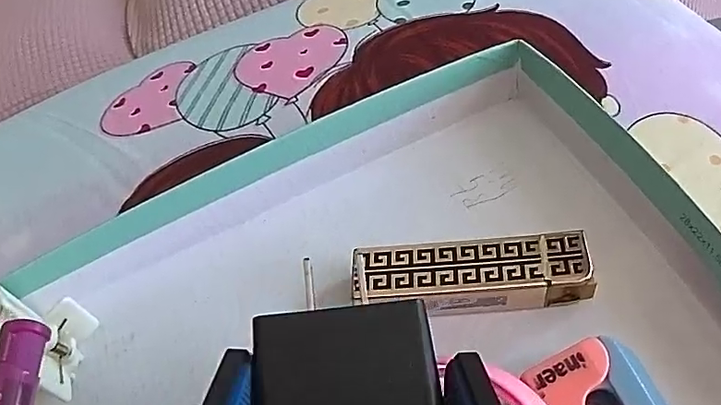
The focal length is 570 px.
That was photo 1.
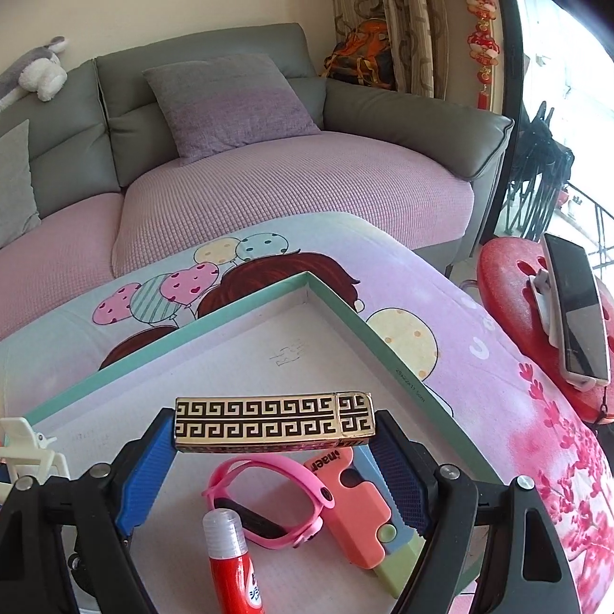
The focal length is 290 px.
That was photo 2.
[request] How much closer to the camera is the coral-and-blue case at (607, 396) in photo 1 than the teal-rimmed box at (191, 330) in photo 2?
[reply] 60 millimetres
